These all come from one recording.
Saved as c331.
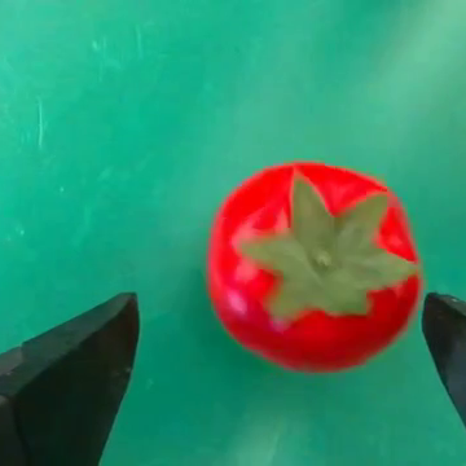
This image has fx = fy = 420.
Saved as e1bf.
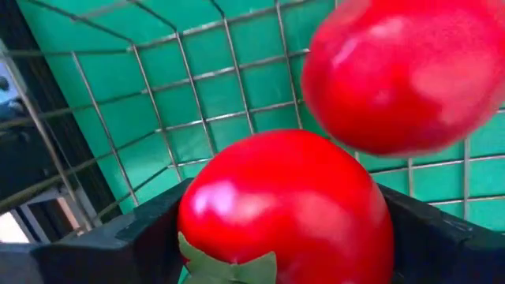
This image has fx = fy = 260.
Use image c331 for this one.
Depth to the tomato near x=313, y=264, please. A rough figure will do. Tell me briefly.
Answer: About 116 millimeters from the camera.
